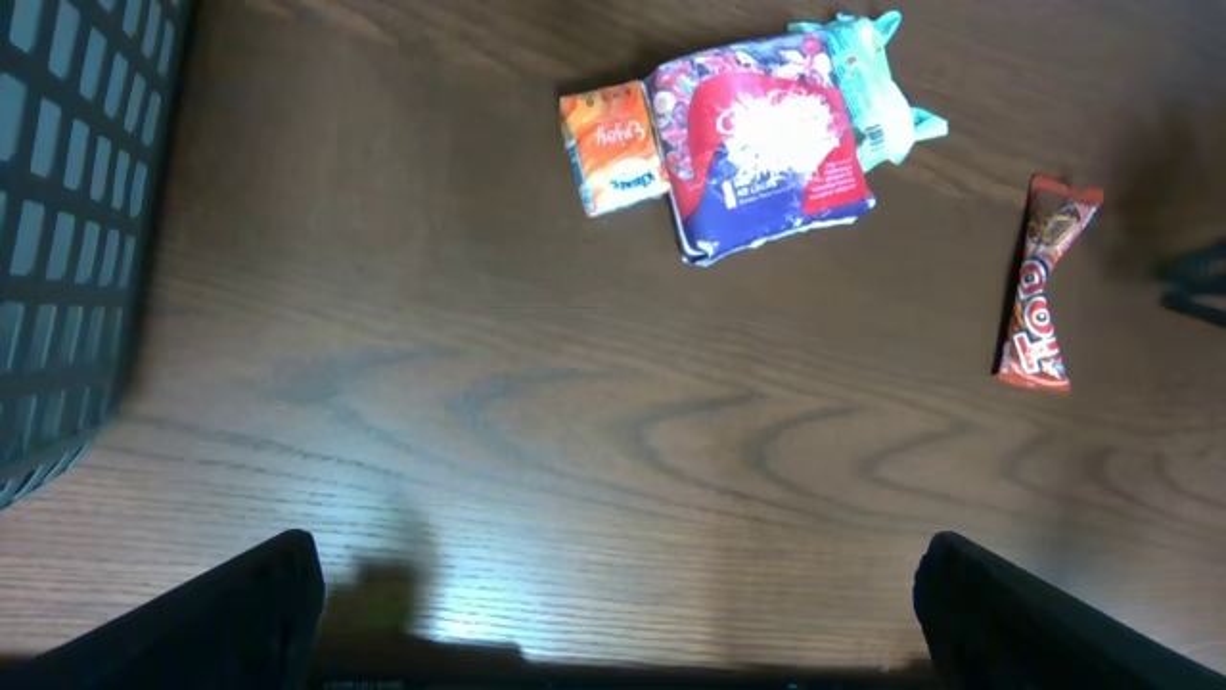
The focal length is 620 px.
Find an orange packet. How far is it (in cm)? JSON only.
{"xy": [606, 117], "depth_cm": 38.5}
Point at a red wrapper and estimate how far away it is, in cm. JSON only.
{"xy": [1062, 207], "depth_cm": 52.5}
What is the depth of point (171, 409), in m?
0.35
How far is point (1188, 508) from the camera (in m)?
0.57
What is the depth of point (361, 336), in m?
0.38
